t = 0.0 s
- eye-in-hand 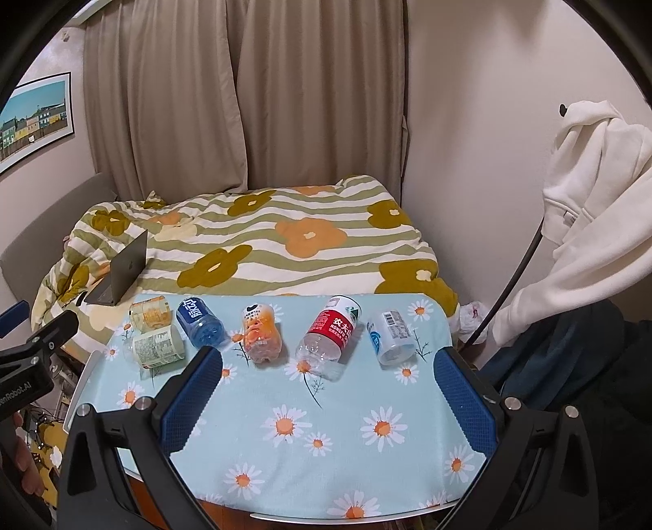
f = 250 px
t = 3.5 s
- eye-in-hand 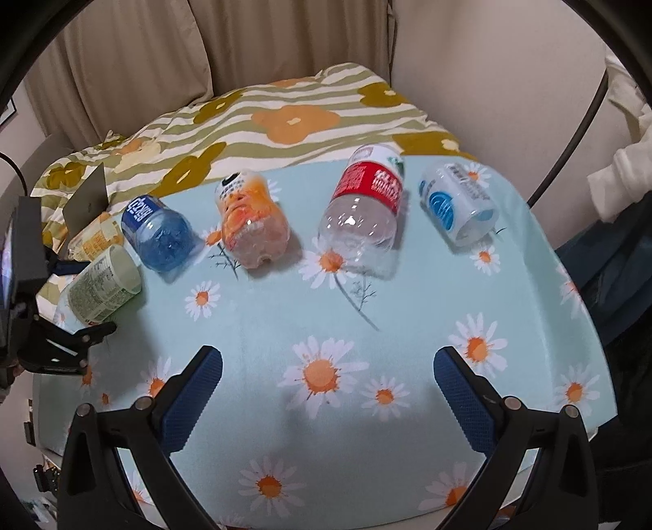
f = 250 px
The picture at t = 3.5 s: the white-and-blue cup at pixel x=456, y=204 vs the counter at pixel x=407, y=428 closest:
the counter
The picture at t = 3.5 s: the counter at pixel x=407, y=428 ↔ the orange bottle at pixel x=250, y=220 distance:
201 mm
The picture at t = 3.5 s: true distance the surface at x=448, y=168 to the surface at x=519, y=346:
185 mm
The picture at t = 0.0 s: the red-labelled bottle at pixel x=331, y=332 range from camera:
359 mm
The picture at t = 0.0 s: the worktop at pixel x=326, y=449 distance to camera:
276 mm
